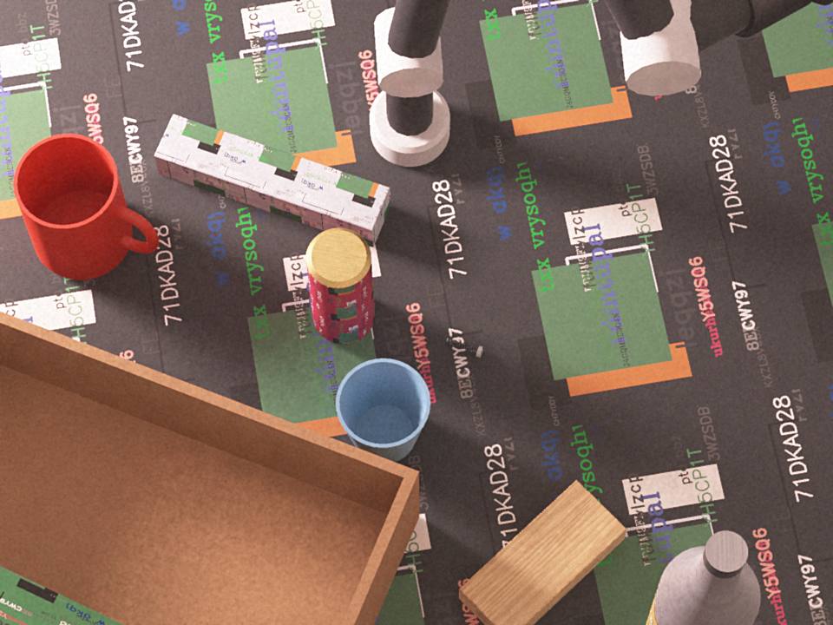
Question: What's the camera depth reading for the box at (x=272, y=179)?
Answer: roughly 7.0 ft

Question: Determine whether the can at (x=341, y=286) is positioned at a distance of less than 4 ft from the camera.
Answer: no

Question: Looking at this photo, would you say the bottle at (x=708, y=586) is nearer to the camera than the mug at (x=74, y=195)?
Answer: yes

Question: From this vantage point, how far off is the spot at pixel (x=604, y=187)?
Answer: roughly 7.1 ft

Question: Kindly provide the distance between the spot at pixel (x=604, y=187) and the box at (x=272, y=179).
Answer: roughly 1.0 ft

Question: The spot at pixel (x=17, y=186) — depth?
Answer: roughly 6.8 ft

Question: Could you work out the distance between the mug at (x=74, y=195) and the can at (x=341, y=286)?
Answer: roughly 1.0 ft

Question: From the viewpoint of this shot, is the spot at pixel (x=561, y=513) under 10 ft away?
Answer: yes

